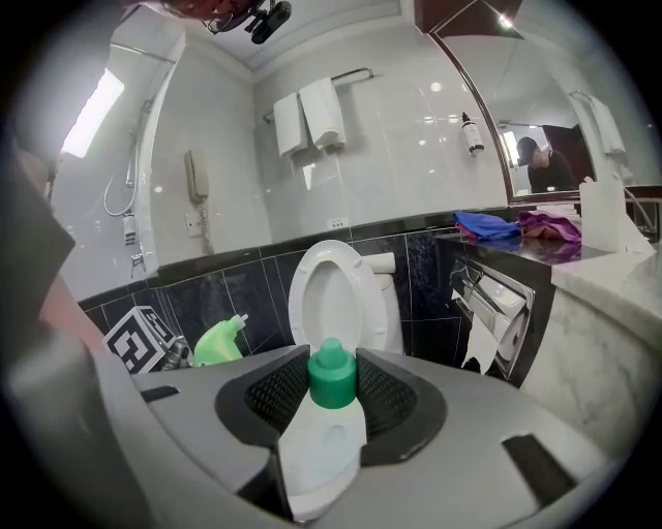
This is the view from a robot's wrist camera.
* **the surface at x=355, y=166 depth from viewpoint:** 0.613 meters
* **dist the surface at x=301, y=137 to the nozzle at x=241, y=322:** 0.756 meters
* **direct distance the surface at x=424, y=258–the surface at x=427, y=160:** 0.406 meters
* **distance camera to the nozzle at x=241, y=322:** 0.196 meters
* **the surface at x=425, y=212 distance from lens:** 0.559 meters
